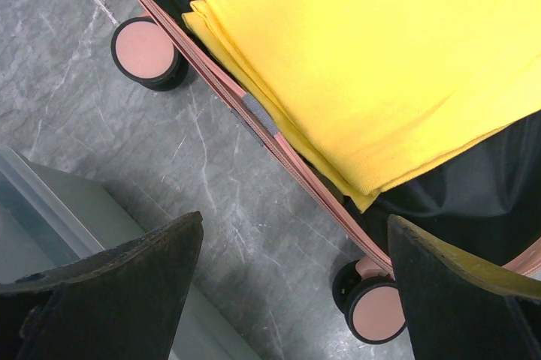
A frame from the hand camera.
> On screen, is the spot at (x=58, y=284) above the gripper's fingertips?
No.
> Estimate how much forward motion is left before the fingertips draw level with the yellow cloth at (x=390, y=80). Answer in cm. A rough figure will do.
About 15 centimetres.
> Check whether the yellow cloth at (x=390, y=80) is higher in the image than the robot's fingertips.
Yes.
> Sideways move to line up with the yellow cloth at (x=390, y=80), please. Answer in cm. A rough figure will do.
Right by 7 centimetres.
